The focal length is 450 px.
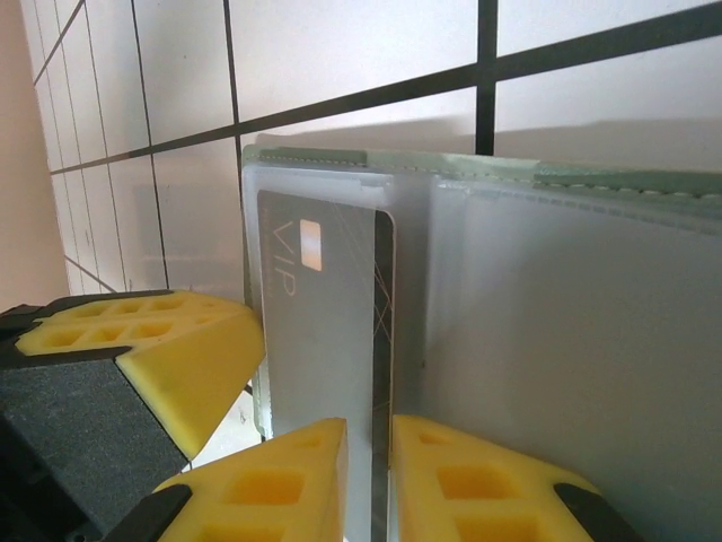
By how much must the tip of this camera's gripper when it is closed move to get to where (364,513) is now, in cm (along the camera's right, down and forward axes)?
(-0.1, 2.4, 1.5)

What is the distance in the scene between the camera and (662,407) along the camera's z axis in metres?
0.060

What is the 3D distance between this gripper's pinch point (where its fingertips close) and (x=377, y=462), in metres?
0.013

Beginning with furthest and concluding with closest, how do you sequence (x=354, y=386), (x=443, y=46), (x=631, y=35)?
(x=354, y=386) → (x=443, y=46) → (x=631, y=35)

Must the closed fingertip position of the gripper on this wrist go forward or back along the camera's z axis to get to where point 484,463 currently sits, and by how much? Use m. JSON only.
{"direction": "back", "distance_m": 0.023}

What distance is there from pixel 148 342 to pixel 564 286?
0.099 m

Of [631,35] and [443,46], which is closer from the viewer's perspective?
[631,35]

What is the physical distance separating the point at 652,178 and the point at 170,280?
0.745 ft

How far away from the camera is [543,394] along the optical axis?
7.4 centimetres

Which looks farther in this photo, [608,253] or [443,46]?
[443,46]

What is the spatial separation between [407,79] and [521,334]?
2.21 inches

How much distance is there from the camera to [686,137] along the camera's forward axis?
2.28 inches

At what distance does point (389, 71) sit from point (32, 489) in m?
0.140

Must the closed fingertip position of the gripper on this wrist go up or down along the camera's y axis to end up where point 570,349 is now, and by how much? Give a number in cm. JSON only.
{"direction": "up", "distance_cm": 2.3}

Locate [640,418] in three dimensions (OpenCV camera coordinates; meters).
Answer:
(0.040, 0.020, 0.063)

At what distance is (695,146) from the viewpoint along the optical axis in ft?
0.188

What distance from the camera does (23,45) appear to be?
514mm

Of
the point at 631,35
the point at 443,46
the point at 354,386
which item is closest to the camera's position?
the point at 631,35

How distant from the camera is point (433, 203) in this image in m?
0.084

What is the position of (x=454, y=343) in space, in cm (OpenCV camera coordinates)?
(1.8, 1.3, 8.6)

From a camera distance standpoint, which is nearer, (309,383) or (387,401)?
(387,401)

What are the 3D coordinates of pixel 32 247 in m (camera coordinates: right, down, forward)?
(-0.415, -0.035, 0.558)

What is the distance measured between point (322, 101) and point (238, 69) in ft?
0.158

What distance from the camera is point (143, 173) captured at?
0.242 m

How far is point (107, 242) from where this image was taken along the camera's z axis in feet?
1.123

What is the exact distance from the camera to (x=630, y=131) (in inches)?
2.47
